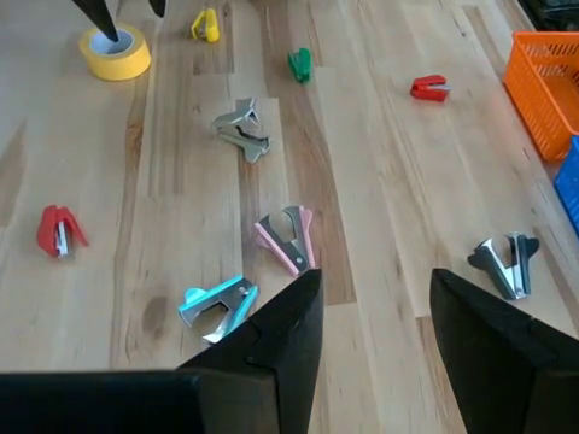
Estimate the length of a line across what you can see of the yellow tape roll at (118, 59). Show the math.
True size ≈ 5.8 cm
Edges: (87, 61), (145, 42)
Size in pixels = √((145 − 87)² + (61 − 42)²) = 61 px
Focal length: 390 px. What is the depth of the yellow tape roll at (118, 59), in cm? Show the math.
Distance = focal length × true size / size in pixels = 390 × 5.8 / 61 = 37.1 cm
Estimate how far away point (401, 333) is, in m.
0.306
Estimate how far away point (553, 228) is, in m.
0.373
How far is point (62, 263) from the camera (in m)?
0.303
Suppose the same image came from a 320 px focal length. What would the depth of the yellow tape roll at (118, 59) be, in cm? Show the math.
Distance = focal length × true size / size in pixels = 320 × 5.8 / 61 = 30.4 cm
